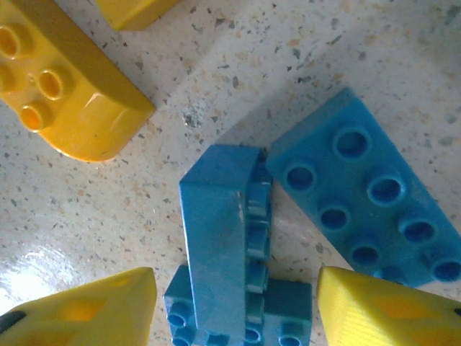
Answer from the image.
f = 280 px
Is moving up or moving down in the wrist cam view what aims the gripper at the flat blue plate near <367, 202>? Up.
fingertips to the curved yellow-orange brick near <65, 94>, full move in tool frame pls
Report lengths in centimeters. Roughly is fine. Left 5 centimeters / up 6 centimeters / forward 2 centimeters.
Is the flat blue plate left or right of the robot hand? Right.
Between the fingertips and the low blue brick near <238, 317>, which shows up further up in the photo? The fingertips.
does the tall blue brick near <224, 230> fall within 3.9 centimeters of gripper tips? Yes.
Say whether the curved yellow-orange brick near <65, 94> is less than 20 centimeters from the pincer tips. Yes.
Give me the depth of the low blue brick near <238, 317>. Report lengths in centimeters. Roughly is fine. About 10 centimeters.
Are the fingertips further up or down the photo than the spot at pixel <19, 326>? Up.
